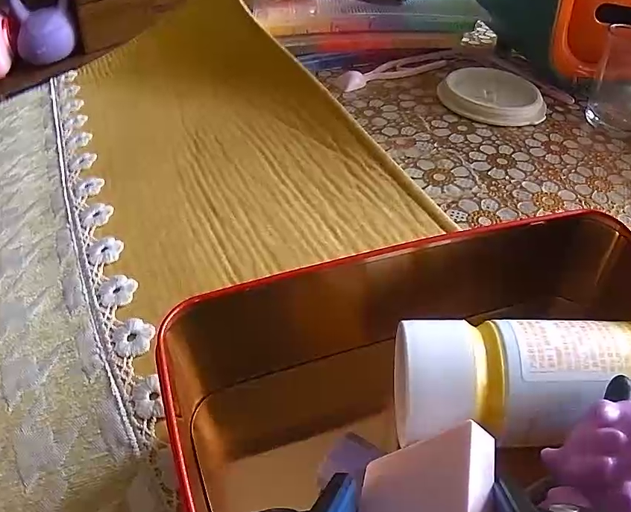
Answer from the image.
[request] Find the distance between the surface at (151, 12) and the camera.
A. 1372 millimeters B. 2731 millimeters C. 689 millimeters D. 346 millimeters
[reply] A.
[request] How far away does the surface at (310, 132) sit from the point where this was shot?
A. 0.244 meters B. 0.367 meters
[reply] B.
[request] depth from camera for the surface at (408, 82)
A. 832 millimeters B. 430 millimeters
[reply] B.
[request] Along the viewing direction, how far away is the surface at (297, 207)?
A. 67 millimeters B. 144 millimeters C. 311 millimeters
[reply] C.
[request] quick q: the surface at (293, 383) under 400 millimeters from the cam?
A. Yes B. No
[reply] A.
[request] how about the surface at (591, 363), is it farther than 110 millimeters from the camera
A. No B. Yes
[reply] B.
